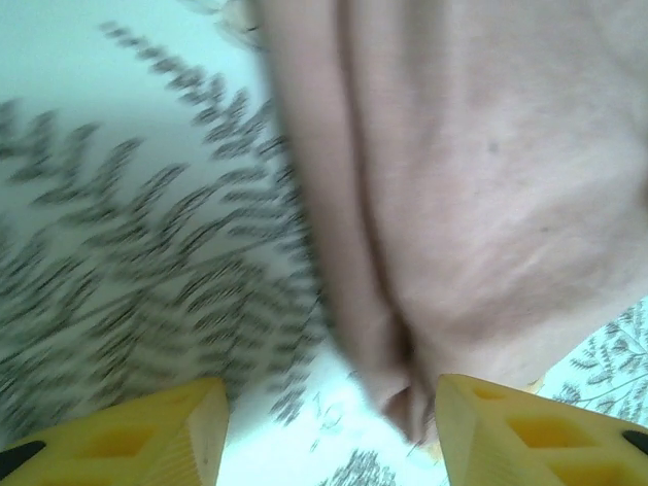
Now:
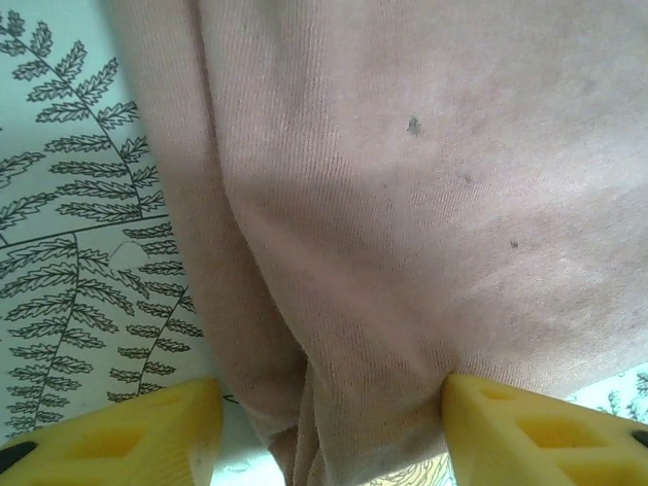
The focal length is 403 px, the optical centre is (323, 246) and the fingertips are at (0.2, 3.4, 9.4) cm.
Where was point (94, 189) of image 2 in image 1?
[252, 213]
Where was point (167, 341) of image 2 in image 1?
[309, 334]
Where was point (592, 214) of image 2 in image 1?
[589, 202]
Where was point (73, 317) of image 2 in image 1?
[241, 324]
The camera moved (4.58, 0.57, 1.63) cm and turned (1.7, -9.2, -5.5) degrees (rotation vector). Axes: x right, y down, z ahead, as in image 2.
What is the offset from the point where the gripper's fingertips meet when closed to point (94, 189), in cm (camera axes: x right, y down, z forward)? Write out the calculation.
Match in image 1: (252, 213)
Lens distortion: small
With the camera's turn undone = (252, 213) rotated by (-1.7, 9.2, 5.5) degrees = (320, 222)
Parallax in x = 320 - 94 = 226 px
Pixels from centre = 320 - 323 = -3 px
Depth = (focal length · move right - pixels from centre · move ahead) / parallax = (403 · 4.58 - (-3) · 1.63) / 226 = (1845.74 - (-4.89)) / 226 = 1850.63 / 226 = 8.2 cm
Right of the camera = (x - centre x) · depth / focal length = (94 - 323) · 8.2 / 403 = -4.7 cm
Down from the camera = (y - centre y) · depth / focal length = (189 - 246) · 8.2 / 403 = -1.2 cm
From the fingertips = (right, down, depth) - fingertips = (-4.7, -1.2, 8.2) - (0.2, 3.4, 9.4) = (-4.9, -4.6, -1.2) cm
Would closing now pinch that exact spot? no
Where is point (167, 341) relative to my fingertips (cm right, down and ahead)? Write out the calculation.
Match in image 1: (309, 334)
Lens distortion: small
With the camera's turn undone = (309, 334) rotated by (-1.7, 9.2, 5.5) degrees = (365, 349)
Parallax in x = 365 - 167 = 198 px
Pixels from centre = 365 - 323 = 42 px
Depth = (focal length · move right - pixels from centre · move ahead) / parallax = (403 · 4.58 - 42 · 1.63) / 198 = (1845.74 - 68.46) / 198 = 1777.28 / 198 = 9.0 cm
Right of the camera = (x - centre x) · depth / focal length = (167 - 323) · 9.0 / 403 = -3.5 cm
Down from the camera = (y - centre y) · depth / focal length = (341 - 246) · 9.0 / 403 = 2.1 cm
From the fingertips = (right, down, depth) - fingertips = (-3.5, 2.1, 9.0) - (0.2, 3.4, 9.4) = (-3.7, -1.3, -0.4) cm
Would closing now pinch that exact spot? maybe
